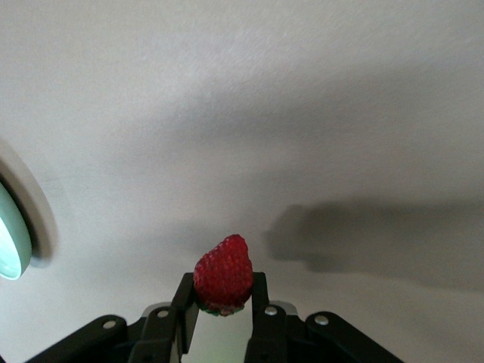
The estimated width of the strawberry is 1.1 inches.
The camera sees the mint-green plate at a depth of 13.2 inches.
From the strawberry at (222,275) to the mint-green plate at (16,245) it is 12.7 inches.
